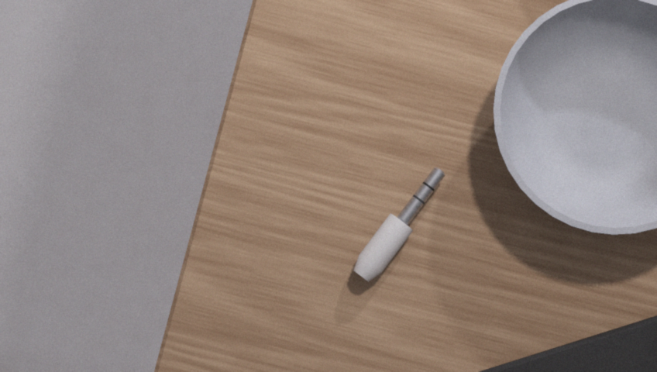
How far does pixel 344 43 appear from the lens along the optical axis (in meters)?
0.777

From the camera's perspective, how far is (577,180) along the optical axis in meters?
0.766

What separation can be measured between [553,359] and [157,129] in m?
0.859

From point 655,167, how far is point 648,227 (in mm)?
39

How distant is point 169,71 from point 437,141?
0.823 metres

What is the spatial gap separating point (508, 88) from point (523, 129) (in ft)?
0.074

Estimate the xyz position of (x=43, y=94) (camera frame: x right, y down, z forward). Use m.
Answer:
(-0.269, -0.087, 1.566)

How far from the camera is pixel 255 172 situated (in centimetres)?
77.3

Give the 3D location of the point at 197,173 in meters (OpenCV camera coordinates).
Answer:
(-0.123, -0.011, 1.561)

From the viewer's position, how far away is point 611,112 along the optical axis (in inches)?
30.32

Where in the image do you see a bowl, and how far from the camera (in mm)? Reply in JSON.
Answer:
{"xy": [584, 114], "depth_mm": 770}

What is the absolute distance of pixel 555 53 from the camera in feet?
2.512

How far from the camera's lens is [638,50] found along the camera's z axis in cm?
76.8

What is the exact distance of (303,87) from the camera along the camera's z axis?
0.775 meters

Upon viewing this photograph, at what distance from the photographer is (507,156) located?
2.433 ft
